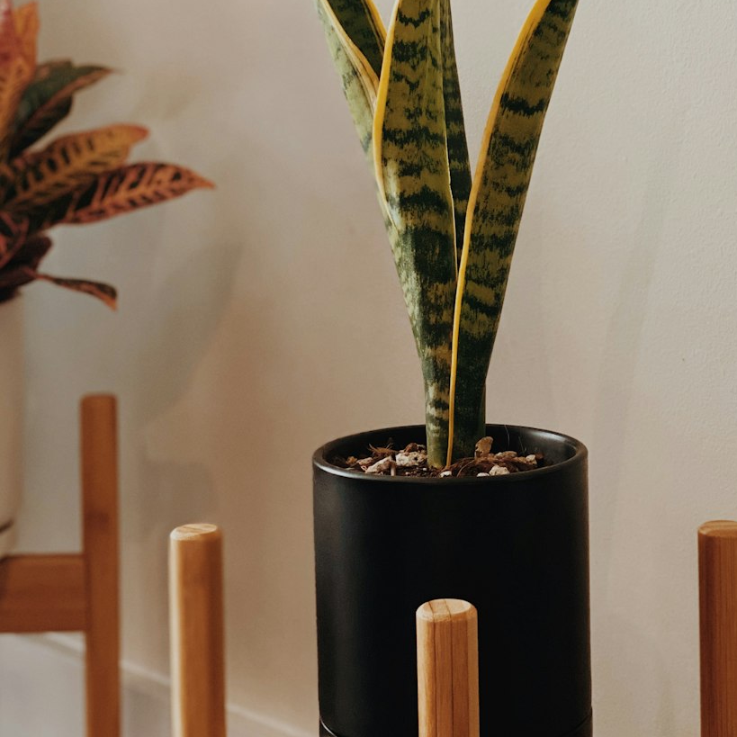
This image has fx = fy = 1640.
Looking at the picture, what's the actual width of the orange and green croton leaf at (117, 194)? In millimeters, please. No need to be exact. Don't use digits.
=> Thirty-four millimetres
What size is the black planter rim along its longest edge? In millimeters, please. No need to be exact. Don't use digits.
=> One hundred forty-three millimetres
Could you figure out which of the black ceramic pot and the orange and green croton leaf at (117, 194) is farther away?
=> The orange and green croton leaf
